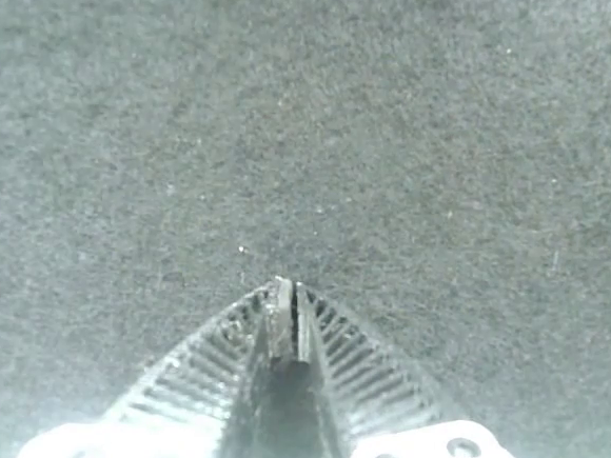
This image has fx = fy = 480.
- measured depth of the point at (375, 423) (centimetres): 8.3
- viewer distance to the point at (429, 415) (centimetres): 8.5
- the point at (366, 397) range from camera (centimetres): 8.9
- distance from the point at (429, 415) to the point at (110, 442) (centimetres): 5.3
- the point at (110, 442) depth (from camera) (centimetres): 7.4
- line length the point at (366, 397) to the point at (375, 423) (centimetres): 0.7
